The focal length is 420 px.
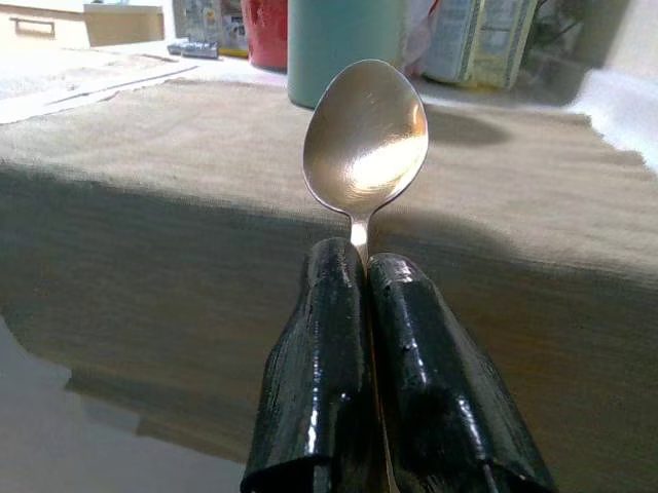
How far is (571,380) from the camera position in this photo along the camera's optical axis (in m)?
0.132

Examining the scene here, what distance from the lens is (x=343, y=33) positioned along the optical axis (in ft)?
0.810

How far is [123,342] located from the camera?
0.598 ft

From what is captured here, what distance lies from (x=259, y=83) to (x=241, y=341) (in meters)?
0.245

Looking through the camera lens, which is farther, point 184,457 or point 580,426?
point 184,457

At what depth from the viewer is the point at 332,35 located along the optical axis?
0.249 metres

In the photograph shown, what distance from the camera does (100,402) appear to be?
22.0 centimetres

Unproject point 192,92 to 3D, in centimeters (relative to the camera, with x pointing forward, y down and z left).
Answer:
(29.6, -10.8, 9.9)

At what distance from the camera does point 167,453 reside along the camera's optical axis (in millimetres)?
233

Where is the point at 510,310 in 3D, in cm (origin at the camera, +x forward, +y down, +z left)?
(12.5, 2.1, -5.5)

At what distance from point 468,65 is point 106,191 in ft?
1.161

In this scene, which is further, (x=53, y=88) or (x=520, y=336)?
(x=53, y=88)

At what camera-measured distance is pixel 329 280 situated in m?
0.076

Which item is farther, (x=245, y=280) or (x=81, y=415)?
(x=81, y=415)

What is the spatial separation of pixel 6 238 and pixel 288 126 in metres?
0.139

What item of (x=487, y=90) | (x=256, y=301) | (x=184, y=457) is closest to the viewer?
(x=256, y=301)

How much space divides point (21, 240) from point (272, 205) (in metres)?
0.112

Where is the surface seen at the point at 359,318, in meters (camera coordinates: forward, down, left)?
(0.067, 0.012, -0.005)

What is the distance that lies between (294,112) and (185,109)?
0.066m

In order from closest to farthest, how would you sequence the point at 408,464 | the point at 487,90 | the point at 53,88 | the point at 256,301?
the point at 408,464 < the point at 256,301 < the point at 53,88 < the point at 487,90

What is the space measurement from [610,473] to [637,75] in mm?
263

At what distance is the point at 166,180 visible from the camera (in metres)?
0.144

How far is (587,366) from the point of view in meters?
0.128
